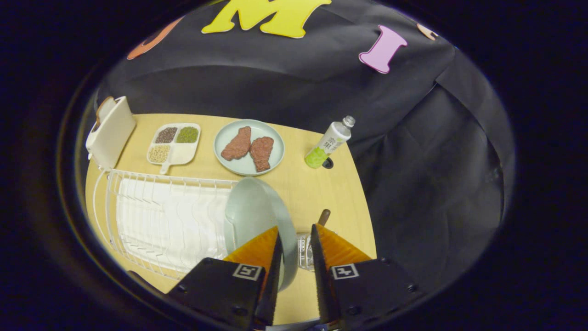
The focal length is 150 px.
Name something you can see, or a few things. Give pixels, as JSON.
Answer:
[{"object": "dish rack", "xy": [151, 220]}, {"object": "pale green plate", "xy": [257, 216]}]

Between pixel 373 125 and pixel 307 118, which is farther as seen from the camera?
pixel 373 125

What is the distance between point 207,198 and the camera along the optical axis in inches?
11.74

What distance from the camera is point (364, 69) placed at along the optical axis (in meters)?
0.396

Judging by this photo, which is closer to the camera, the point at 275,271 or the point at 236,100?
the point at 275,271

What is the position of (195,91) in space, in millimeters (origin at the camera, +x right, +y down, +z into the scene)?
(-376, -328, 362)

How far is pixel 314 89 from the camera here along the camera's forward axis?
19.07 inches

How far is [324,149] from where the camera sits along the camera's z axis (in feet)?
1.299

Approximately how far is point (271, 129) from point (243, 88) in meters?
0.212

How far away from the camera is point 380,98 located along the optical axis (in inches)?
21.03

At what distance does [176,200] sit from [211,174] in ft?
0.419

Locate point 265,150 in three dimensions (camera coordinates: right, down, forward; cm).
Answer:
(-9.7, -6.5, 42.5)

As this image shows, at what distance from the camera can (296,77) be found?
42.4 cm

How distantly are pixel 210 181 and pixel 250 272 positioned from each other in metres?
0.318

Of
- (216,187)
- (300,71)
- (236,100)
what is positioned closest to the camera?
(216,187)

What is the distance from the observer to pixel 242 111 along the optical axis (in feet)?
1.702

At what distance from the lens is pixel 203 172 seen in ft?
1.096

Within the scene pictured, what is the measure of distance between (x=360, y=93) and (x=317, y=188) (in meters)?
0.494
